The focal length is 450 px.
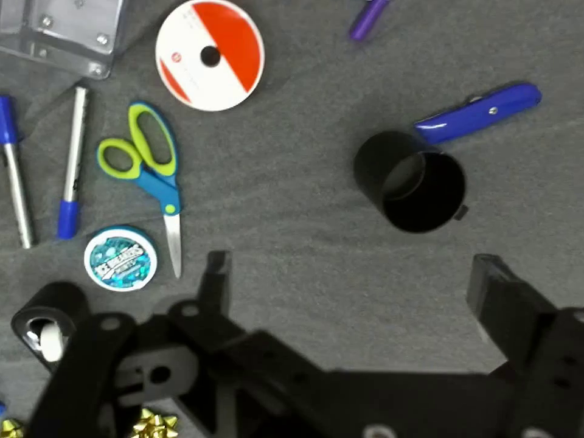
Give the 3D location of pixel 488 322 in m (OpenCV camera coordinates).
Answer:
(0.065, 0.034, 0.152)

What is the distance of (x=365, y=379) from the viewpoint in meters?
0.093

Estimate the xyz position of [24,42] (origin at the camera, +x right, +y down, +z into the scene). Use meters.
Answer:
(-0.249, -0.164, 0.405)

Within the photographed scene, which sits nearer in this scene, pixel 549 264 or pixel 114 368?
pixel 114 368

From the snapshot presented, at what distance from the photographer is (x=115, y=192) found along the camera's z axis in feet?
1.564

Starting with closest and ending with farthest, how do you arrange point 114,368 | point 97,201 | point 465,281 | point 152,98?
point 114,368 < point 152,98 < point 97,201 < point 465,281

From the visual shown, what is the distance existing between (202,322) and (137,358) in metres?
0.017

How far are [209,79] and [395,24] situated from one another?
0.194 metres

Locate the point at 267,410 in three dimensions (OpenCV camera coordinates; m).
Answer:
(-0.005, 0.036, 0.084)

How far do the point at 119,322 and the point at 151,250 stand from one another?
15.88 inches

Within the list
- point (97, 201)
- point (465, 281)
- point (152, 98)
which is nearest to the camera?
point (152, 98)

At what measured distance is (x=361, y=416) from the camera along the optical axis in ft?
0.239

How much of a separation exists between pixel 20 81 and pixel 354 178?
0.357m

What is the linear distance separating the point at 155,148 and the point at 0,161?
15.6cm

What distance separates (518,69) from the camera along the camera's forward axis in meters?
0.493

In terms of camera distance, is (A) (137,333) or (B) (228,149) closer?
(A) (137,333)

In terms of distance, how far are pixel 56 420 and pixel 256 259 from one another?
0.462 metres

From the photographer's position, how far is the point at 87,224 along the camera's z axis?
48.5cm

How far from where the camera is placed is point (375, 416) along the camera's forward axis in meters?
0.073

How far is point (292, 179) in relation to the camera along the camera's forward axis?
1.653 ft

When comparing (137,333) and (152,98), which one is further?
(152,98)

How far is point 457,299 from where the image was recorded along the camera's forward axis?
24.15 inches

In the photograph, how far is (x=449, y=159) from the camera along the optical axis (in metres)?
0.421
